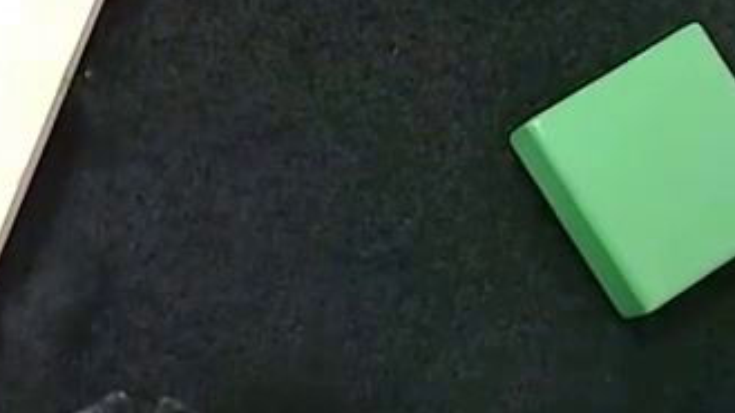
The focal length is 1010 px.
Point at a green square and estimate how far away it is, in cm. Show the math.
Pixel: (660, 166)
Endpoints: (601, 77), (722, 265)
Apparent size = √((722 − 601)² + (265 − 77)²) = 224 px
Physical size ≈ 3.6 cm
Depth = focal length × physical size / apparent size = 1010 × 3.6 / 224 = 16.2 cm
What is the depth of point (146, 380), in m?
0.153
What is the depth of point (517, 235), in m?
0.166
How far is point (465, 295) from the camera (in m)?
0.163
